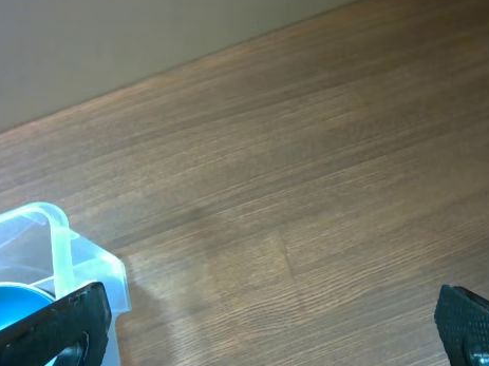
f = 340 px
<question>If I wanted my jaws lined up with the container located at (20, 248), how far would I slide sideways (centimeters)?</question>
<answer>Left: 24.4 cm</answer>
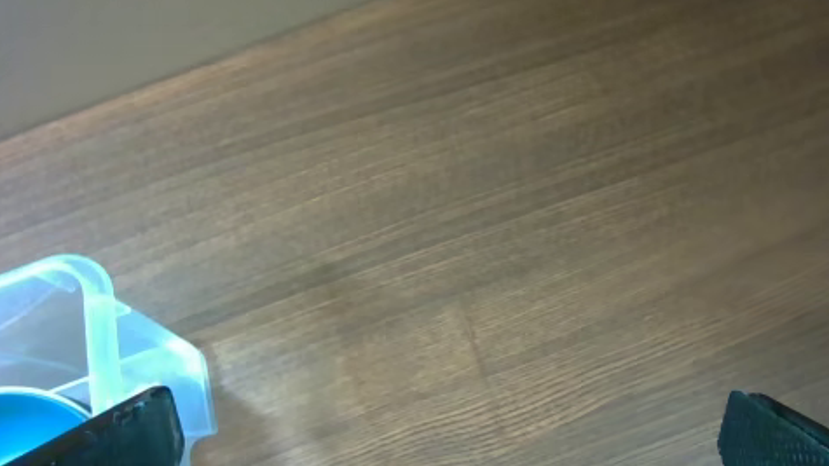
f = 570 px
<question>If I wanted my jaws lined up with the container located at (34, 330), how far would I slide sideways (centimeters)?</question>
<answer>Left: 24.4 cm</answer>
